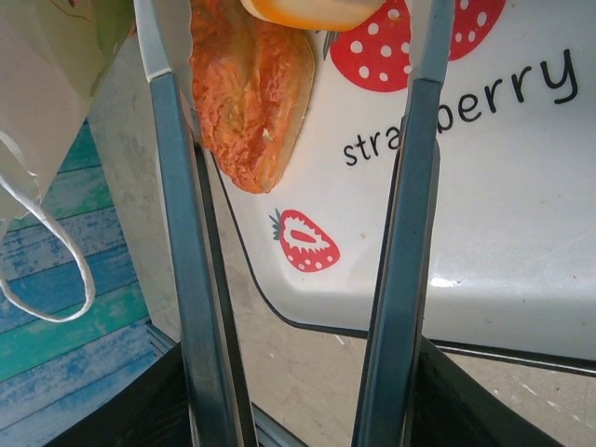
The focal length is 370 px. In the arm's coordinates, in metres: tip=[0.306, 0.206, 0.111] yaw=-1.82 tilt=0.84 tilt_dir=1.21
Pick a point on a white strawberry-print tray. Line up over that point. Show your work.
White strawberry-print tray: at (522, 233)
Spot straight below the gripper: (303, 345)
Offset right in the picture ≈ 0.016 m
Offset up in the picture ≈ 0.006 m
Picture right, in the arm's axes = (cos(yaw), sin(yaw)) = (cos(-1.82), sin(-1.82)) = (-0.247, -0.969)
Picture up, in the arm's axes = (-sin(yaw), cos(yaw)) = (0.969, -0.247)
Move = offset right · picture right + offset up · picture up = 0.016 · (-0.247, -0.969) + 0.006 · (0.969, -0.247) = (0.002, -0.017) m
New position = tip + move = (0.306, 0.206) + (0.002, -0.017) = (0.308, 0.189) m
Length of the move = √(0.002² + (-0.017)²) = 0.017 m
Lined up to begin with (within 0.02 m)? 0.017 < 0.02, so yes
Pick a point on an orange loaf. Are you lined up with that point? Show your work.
Orange loaf: at (250, 98)
Spot straight below the gripper: (303, 345)
Offset right in the picture ≈ -0.130 m
Offset up in the picture ≈ 0.052 m
Picture right, in the arm's axes = (cos(yaw), sin(yaw)) = (cos(-1.82), sin(-1.82)) = (-0.247, -0.969)
Picture up, in the arm's axes = (-sin(yaw), cos(yaw)) = (0.969, -0.247)
Move = offset right · picture right + offset up · picture up = -0.130 · (-0.247, -0.969) + 0.052 · (0.969, -0.247) = (0.082, 0.113) m
New position = tip + move = (0.306, 0.206) + (0.082, 0.113) = (0.388, 0.319) m
Length of the move = √(0.082² + 0.113²) = 0.140 m
Lined up (within 0.02 m)? 0.140 ≥ 0.02, so no
